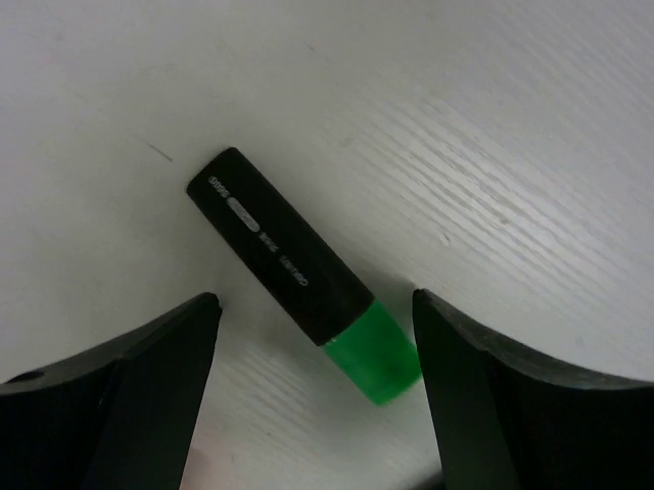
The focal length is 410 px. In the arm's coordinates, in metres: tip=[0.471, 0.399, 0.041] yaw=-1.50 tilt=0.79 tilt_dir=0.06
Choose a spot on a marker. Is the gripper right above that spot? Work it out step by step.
Marker: at (321, 293)
Going straight down, the gripper lands at: (314, 300)
Gap right in the image ≈ 0.003 m
Gap up in the image ≈ 0.005 m
Image right, in the arm's axes = (cos(yaw), sin(yaw)) = (cos(-1.50), sin(-1.50)) = (0.071, -0.997)
Image up, in the arm's axes = (-sin(yaw), cos(yaw)) = (0.997, 0.071)
Move = gap right × image right + gap up × image up = 0.003 × (0.071, -0.997) + 0.005 × (0.997, 0.071) = (0.005, -0.003) m
Goal = tip + move = (0.471, 0.399) + (0.005, -0.003) = (0.476, 0.396) m
Length of the move = √(0.005² + (-0.003)²) = 0.006 m
Lined up (within 0.02 m)? 0.006 < 0.02, so yes
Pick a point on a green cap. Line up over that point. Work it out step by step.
Green cap: at (373, 351)
Going straight down, the gripper lands at: (314, 300)
Gap right in the image ≈ 0.021 m
Gap up in the image ≈ -0.016 m
Image right, in the arm's axes = (cos(yaw), sin(yaw)) = (cos(-1.50), sin(-1.50)) = (0.071, -0.997)
Image up, in the arm's axes = (-sin(yaw), cos(yaw)) = (0.997, 0.071)
Move = gap right × image right + gap up × image up = 0.021 × (0.071, -0.997) + (-0.016) × (0.997, 0.071) = (-0.014, -0.022) m
Goal = tip + move = (0.471, 0.399) + (-0.014, -0.022) = (0.457, 0.377) m
Length of the move = √((-0.014)² + (-0.022)²) = 0.026 m
Lined up before the move (within 0.02 m)? 0.026 ≥ 0.02, so no
